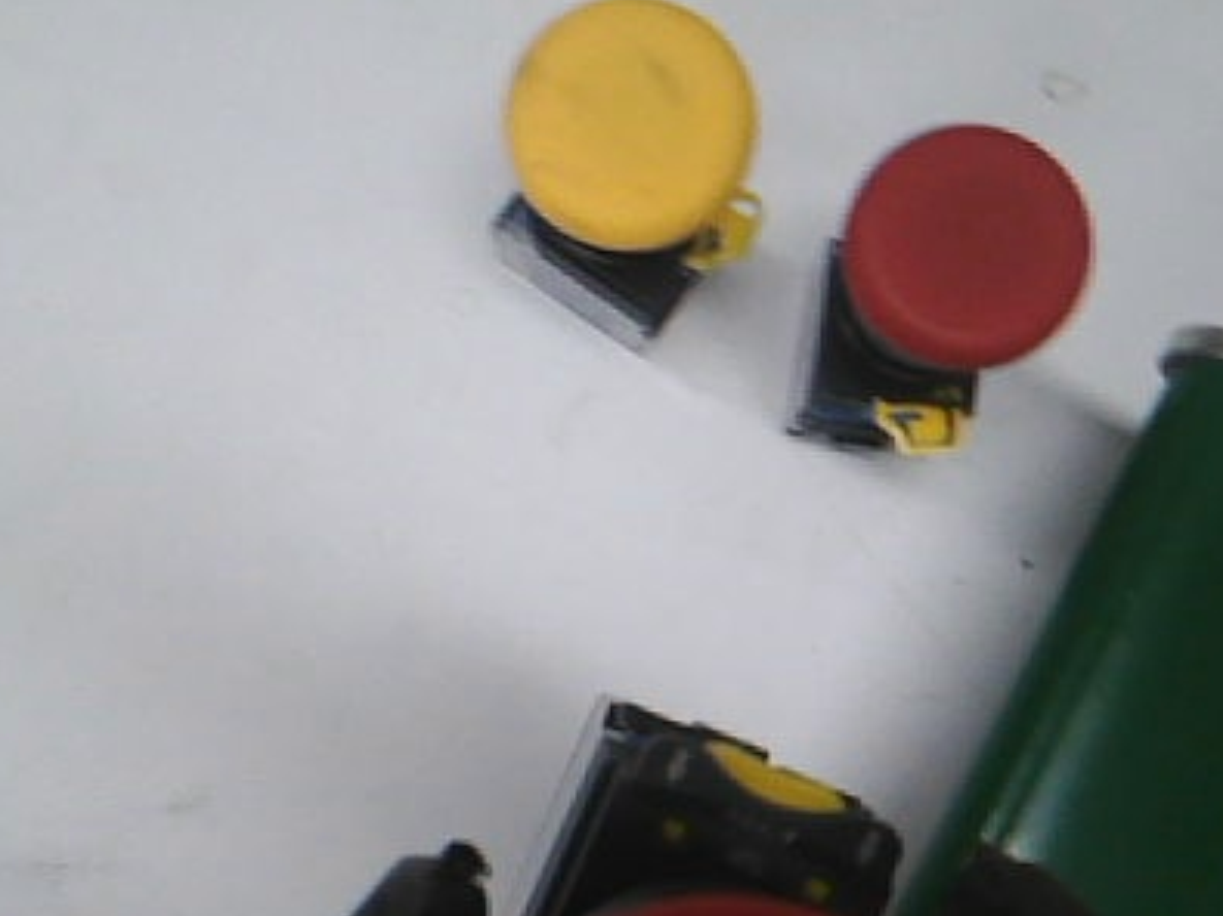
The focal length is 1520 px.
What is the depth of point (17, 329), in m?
0.29
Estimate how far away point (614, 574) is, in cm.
29.7
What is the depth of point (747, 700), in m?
0.30
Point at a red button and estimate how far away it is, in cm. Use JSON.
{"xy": [970, 221], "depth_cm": 22.9}
